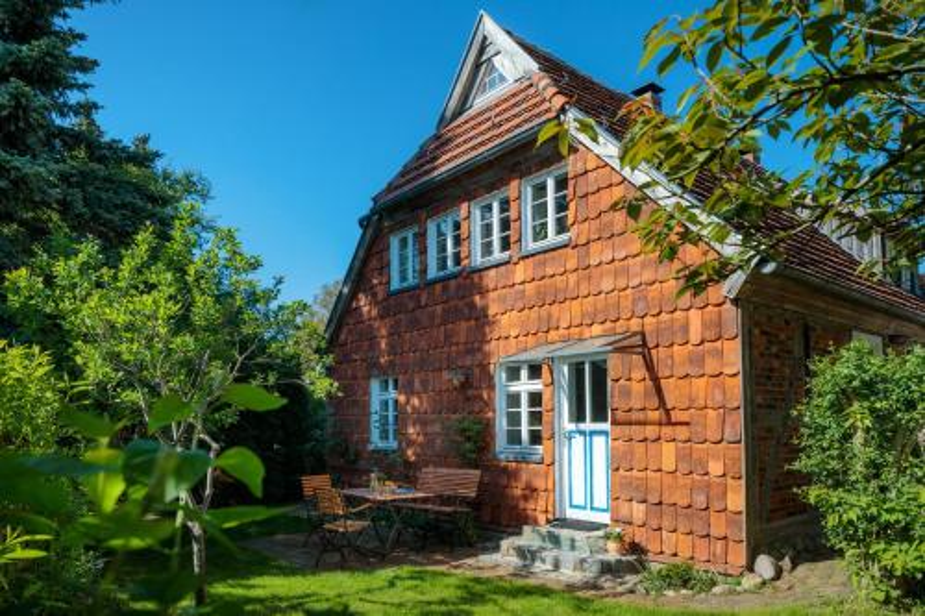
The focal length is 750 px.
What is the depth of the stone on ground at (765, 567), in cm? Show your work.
Endpoints: (752, 567), (780, 567)
Actual size: about 29.7 cm
Size in the image = 780 - 752 = 28 px
Depth = focal length * actual size / size in the image = 750 * 29.7 / 28 = 795.5 cm
